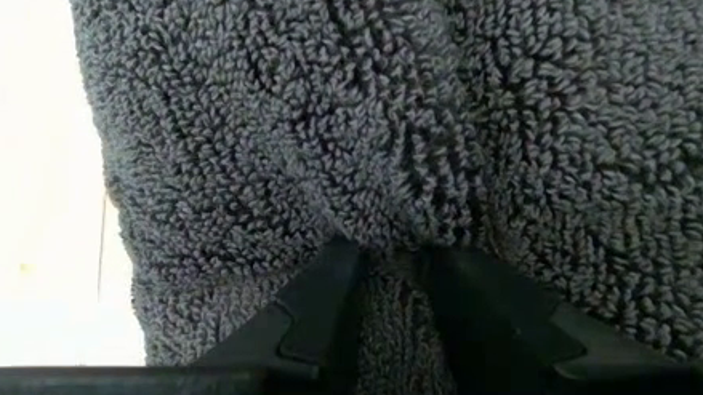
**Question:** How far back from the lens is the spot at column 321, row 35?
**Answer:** 9.3 centimetres

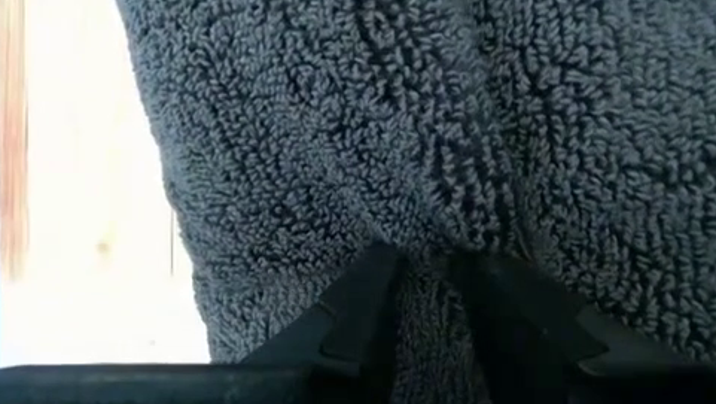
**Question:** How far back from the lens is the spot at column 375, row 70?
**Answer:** 9.5 centimetres

